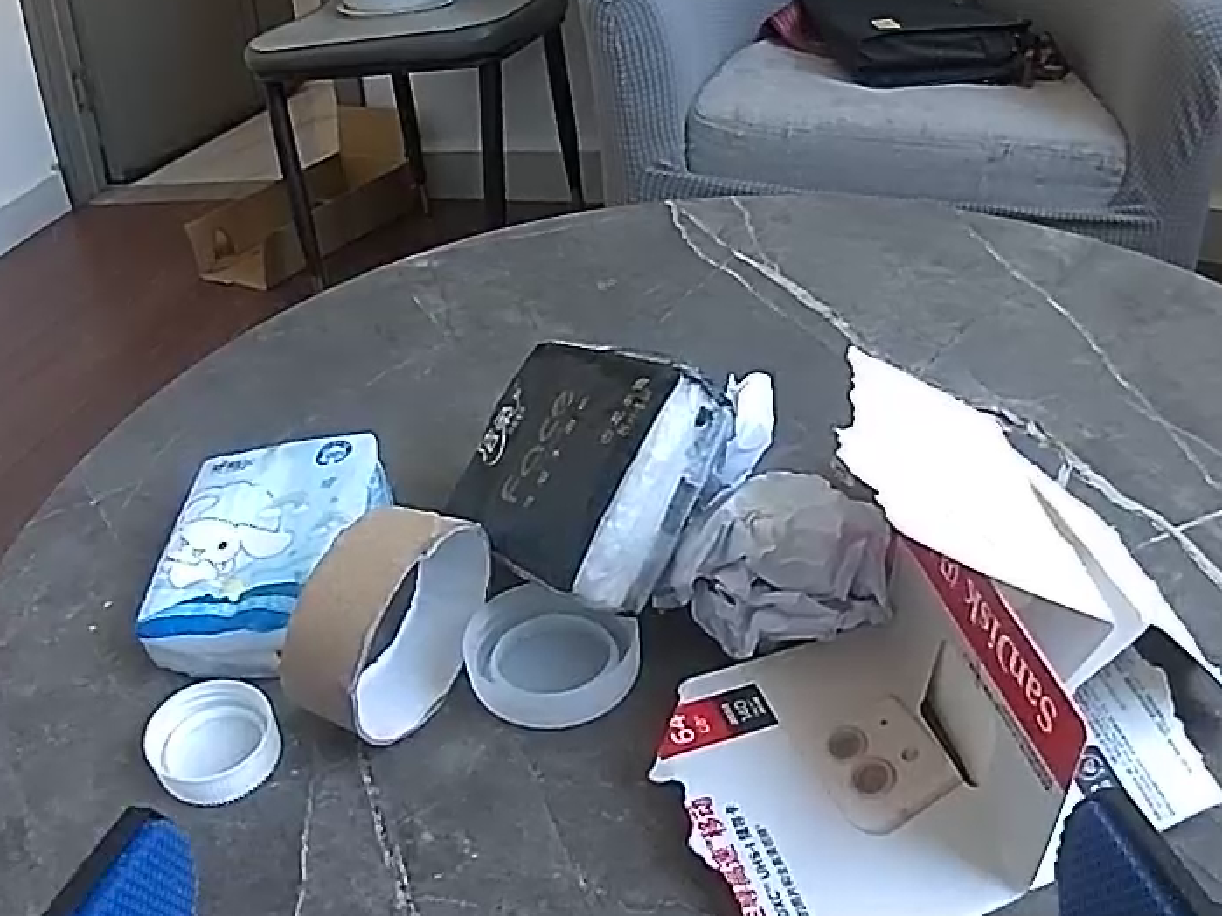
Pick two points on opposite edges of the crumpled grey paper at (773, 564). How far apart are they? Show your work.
Physical size ~ 3.7 cm
Endpoints: (752, 476), (793, 643)
Size in the image = sqrt((793 - 752)**2 + (643 - 476)**2) = 172 px
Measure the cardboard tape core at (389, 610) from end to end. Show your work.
Physical size ~ 4.9 cm
Endpoints: (344, 728), (427, 513)
Size in the image = sqrt((427 - 344)**2 + (728 - 513)**2) = 230 px
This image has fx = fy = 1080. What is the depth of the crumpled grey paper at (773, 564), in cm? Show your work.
Depth = focal length * physical size / size in the image = 1080 * 3.7 / 172 = 23.2 cm
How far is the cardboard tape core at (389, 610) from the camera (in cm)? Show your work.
Depth = focal length * physical size / size in the image = 1080 * 4.9 / 230 = 23.0 cm
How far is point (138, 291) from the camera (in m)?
1.78
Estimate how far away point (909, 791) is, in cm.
20.5
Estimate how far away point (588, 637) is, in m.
0.25
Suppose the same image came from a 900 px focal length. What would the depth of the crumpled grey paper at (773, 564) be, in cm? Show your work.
Depth = focal length * physical size / size in the image = 900 * 3.7 / 172 = 19.4 cm
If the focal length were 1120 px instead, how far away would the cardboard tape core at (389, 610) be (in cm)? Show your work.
Depth = focal length * physical size / size in the image = 1120 * 4.9 / 230 = 23.9 cm
